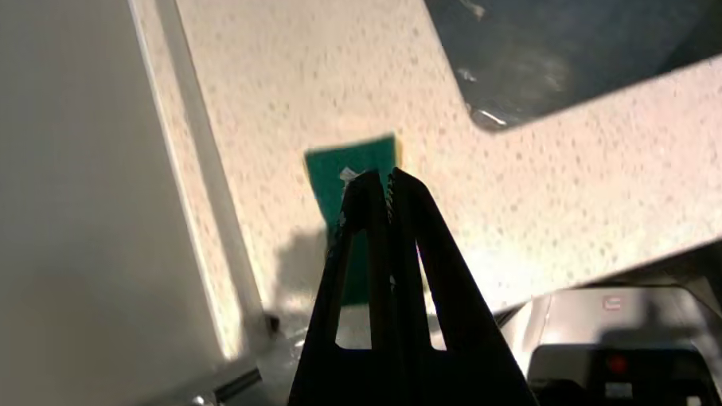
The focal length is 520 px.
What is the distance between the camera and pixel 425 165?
31.7 centimetres

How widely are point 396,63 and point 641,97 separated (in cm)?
14.7

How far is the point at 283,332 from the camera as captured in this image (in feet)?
1.005

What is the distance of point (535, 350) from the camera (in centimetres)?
89.5

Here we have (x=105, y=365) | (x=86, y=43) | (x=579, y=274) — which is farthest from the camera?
(x=579, y=274)

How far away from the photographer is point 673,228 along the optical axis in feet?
0.975

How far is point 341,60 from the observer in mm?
334

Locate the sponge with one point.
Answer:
(348,165)

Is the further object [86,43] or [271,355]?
[271,355]

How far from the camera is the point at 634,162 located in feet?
1.002

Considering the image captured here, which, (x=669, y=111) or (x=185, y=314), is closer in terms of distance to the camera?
(x=185, y=314)

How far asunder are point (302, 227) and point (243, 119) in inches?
3.19

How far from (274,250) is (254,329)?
0.173ft

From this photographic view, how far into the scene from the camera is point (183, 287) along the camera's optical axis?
0.796 ft

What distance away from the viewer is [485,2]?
56.8 centimetres

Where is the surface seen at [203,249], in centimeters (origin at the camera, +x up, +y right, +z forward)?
(-2.5, -8.5, 27.2)

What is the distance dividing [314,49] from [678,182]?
23.3cm

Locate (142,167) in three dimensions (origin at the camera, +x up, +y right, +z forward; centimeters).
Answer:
(1.7, -10.5, 24.3)
